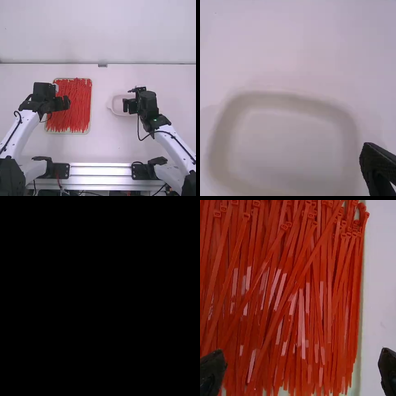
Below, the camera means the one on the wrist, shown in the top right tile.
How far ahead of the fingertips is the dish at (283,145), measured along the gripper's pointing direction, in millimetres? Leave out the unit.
122

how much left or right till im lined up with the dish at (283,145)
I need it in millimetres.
12 to the right

